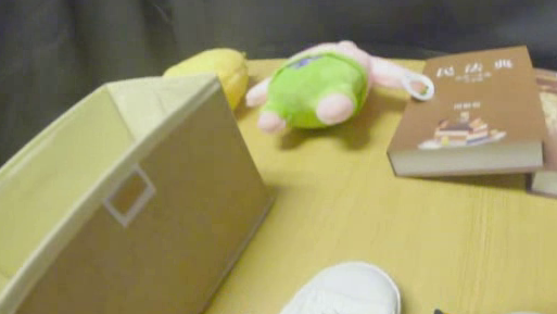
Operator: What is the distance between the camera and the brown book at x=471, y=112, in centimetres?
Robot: 36.5 centimetres
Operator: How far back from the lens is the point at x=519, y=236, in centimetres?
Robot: 27.1 centimetres
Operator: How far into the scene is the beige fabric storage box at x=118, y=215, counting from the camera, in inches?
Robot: 9.1 inches
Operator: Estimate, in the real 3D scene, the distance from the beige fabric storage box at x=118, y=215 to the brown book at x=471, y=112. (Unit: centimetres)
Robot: 37.4 centimetres
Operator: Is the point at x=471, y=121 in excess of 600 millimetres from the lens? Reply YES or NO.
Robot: NO
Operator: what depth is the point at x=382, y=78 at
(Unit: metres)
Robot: 0.466 metres
